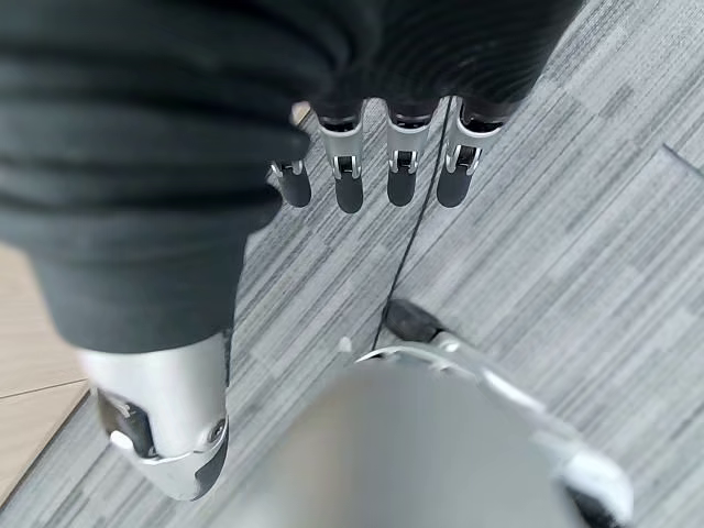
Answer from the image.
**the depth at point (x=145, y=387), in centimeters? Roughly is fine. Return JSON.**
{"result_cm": 7}

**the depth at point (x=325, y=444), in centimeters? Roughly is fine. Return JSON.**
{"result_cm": 17}

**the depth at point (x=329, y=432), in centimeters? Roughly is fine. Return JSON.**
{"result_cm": 18}

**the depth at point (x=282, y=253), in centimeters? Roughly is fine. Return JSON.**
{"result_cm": 64}

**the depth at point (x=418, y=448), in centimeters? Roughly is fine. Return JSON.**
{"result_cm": 16}

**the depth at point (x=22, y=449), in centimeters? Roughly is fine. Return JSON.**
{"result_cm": 64}

